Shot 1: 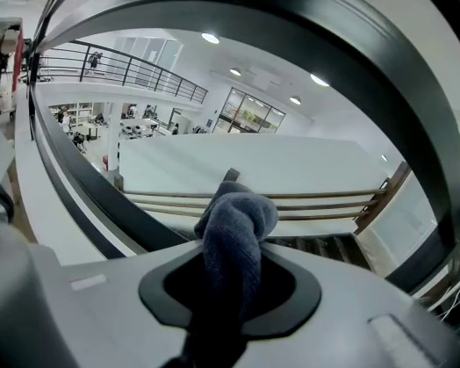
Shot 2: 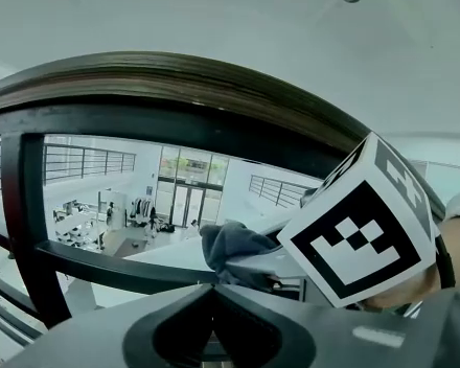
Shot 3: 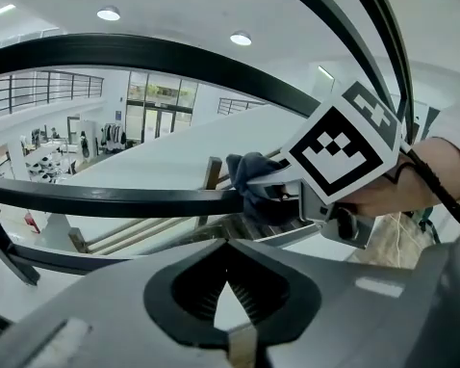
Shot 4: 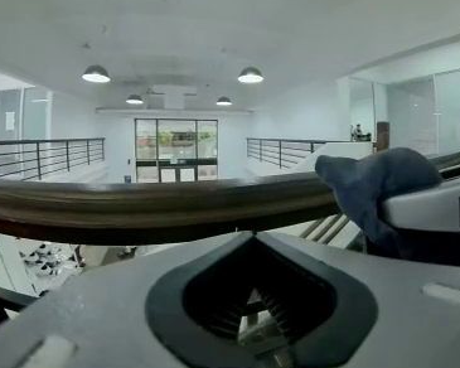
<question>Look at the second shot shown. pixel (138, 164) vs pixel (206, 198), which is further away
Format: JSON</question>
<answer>{"estimate": "pixel (206, 198)"}</answer>
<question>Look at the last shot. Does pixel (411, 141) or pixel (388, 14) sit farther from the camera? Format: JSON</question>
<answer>{"estimate": "pixel (411, 141)"}</answer>
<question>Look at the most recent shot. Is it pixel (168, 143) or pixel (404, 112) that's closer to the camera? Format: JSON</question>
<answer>{"estimate": "pixel (404, 112)"}</answer>
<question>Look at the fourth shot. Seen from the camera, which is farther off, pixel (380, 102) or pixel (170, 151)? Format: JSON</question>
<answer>{"estimate": "pixel (170, 151)"}</answer>
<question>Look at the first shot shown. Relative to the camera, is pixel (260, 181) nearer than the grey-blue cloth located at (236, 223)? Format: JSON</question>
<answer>{"estimate": false}</answer>
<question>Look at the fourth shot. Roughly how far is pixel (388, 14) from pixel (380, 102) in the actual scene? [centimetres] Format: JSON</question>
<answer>{"estimate_cm": 239}</answer>
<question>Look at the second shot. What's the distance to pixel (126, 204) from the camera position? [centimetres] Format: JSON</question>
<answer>{"estimate_cm": 677}</answer>
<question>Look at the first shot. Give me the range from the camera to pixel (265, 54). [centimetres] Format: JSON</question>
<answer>{"estimate_cm": 358}</answer>
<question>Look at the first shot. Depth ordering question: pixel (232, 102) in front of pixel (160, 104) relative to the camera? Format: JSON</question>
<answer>{"estimate": false}</answer>
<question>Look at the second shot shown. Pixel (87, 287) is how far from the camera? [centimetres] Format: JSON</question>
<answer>{"estimate_cm": 254}</answer>
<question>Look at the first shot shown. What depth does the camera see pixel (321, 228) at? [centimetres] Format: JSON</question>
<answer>{"estimate_cm": 154}</answer>
